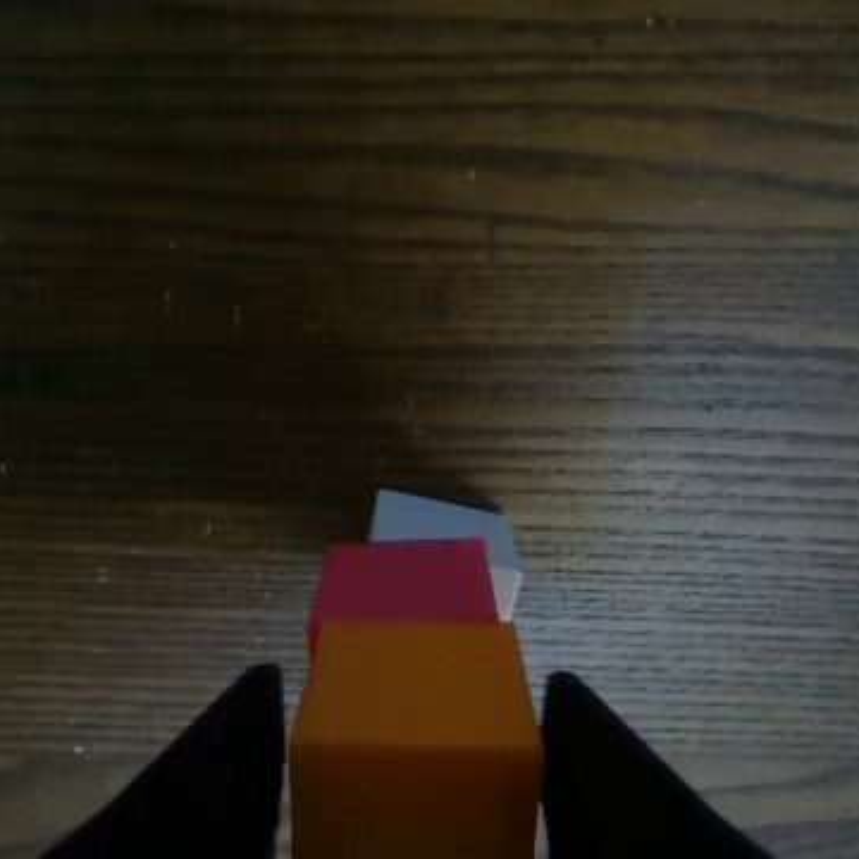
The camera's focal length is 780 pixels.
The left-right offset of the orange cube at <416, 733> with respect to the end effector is 0.2 cm to the right.
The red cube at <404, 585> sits 2.1 cm from the gripper's fingertips.
